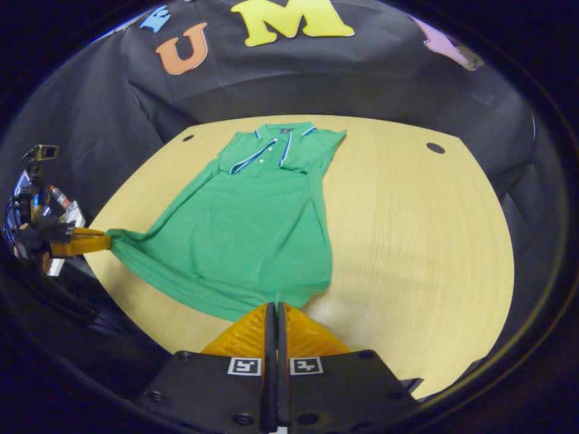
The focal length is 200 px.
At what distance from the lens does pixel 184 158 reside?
516 millimetres

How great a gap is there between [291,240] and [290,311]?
0.152 meters

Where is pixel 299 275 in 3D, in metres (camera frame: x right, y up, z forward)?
(0.013, -0.082, 0.232)

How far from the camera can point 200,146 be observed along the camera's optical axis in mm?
550

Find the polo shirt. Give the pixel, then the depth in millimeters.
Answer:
[248, 229], 293 millimeters

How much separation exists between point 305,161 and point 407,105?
431 millimetres

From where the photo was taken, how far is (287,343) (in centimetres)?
8.2

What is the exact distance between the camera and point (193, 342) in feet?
0.590

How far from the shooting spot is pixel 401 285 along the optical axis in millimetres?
200

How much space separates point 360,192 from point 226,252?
0.242 metres

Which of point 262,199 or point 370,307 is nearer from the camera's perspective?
point 370,307

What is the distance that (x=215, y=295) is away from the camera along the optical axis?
0.217 meters

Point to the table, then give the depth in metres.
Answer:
(429, 241), 0.230 metres

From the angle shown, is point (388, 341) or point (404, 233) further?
point (404, 233)

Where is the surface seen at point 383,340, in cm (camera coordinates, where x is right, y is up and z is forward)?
(11.2, -15.7, 15.8)

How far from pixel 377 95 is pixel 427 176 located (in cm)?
34.2

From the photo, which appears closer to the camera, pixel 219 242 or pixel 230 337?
pixel 230 337

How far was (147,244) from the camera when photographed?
0.299 meters

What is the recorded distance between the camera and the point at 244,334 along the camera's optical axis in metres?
0.089
